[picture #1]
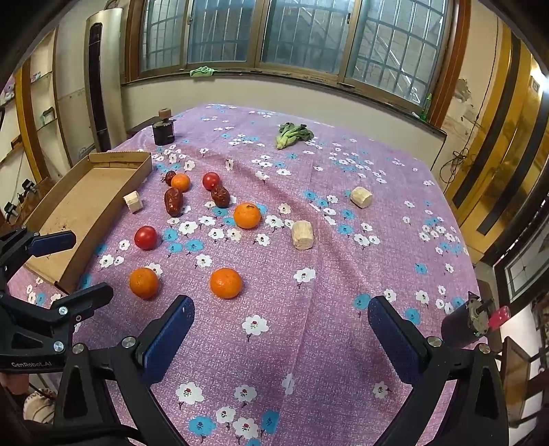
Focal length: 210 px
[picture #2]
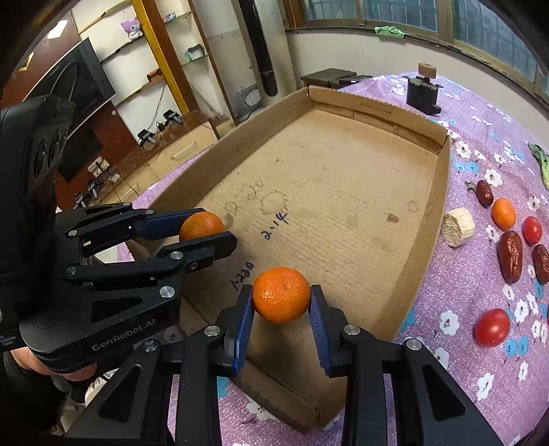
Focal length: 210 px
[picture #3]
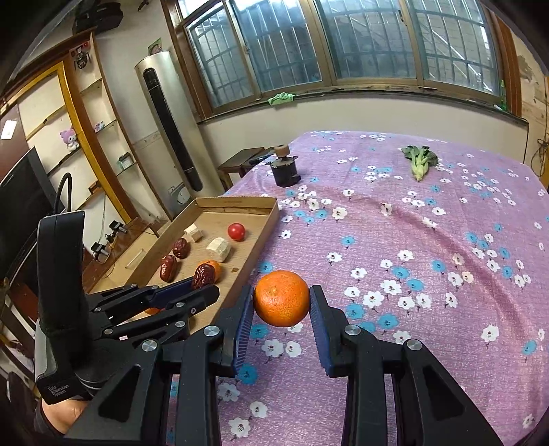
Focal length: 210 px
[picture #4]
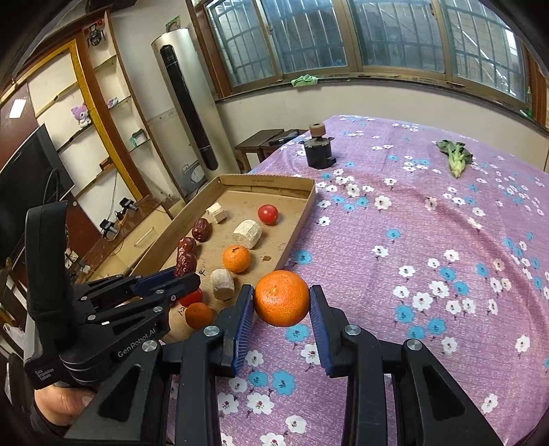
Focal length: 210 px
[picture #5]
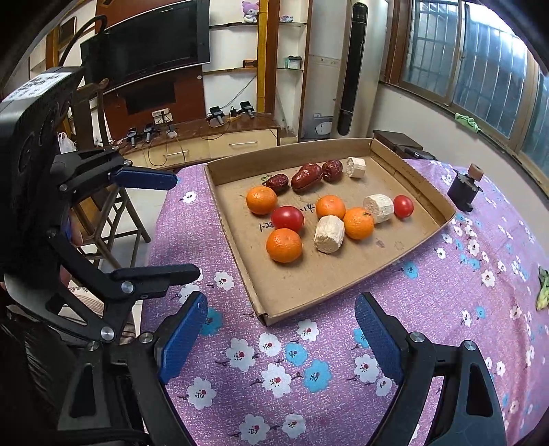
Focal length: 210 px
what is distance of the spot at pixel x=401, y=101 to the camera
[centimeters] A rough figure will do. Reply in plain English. About 133 centimeters.
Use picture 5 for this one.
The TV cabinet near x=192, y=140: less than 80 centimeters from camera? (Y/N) N.
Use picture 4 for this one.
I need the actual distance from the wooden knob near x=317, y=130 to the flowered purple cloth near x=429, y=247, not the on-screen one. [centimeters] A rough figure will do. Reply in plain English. Approximately 30 centimeters.
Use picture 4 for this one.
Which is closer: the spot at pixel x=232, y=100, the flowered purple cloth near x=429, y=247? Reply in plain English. The flowered purple cloth near x=429, y=247 is closer to the camera.
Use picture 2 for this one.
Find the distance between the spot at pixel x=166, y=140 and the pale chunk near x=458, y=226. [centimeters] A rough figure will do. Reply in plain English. 180 centimeters
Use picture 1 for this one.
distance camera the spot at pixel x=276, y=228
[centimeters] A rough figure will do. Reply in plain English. It's roughly 29 centimeters from the lens.
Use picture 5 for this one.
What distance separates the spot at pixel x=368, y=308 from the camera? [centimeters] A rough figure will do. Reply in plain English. It's 9 centimeters away.
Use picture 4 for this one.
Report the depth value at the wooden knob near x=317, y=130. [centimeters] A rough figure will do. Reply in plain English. Estimated at 39 centimeters.
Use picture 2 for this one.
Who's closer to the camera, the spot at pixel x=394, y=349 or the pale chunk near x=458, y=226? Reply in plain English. Closer: the spot at pixel x=394, y=349
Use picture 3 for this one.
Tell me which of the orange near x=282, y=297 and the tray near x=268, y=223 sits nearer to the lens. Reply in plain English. The nearer one is the orange.
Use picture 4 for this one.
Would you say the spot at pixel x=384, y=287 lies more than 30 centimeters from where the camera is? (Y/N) N.
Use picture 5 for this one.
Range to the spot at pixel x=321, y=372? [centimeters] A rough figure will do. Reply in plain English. It's 14 centimeters away.
